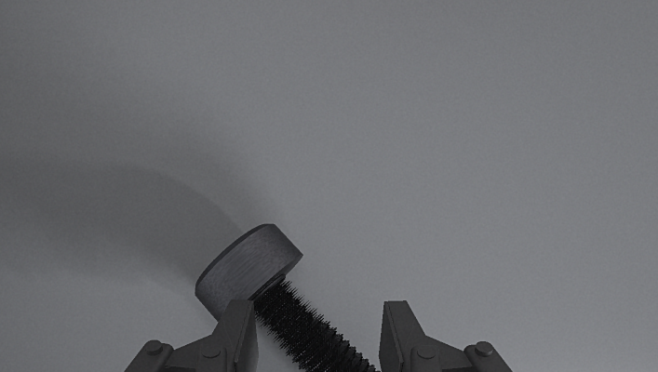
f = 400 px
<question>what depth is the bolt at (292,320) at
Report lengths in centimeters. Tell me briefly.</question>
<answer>The bolt at (292,320) appears at a camera distance of 12.4 centimeters.</answer>
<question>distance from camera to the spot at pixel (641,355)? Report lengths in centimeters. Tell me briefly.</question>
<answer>From where the picture was taken, the spot at pixel (641,355) is about 15.9 centimeters away.</answer>
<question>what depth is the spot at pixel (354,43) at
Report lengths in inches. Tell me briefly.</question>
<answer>The camera is separated from the spot at pixel (354,43) by 7.8 inches.</answer>
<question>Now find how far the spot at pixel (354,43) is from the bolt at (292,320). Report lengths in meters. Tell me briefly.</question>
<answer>The distance of the bolt at (292,320) from the spot at pixel (354,43) is about 0.142 meters.</answer>
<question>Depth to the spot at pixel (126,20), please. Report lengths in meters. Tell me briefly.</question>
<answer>The z-distance from the camera to the spot at pixel (126,20) is 0.187 meters.</answer>
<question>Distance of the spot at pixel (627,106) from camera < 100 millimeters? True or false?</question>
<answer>false</answer>
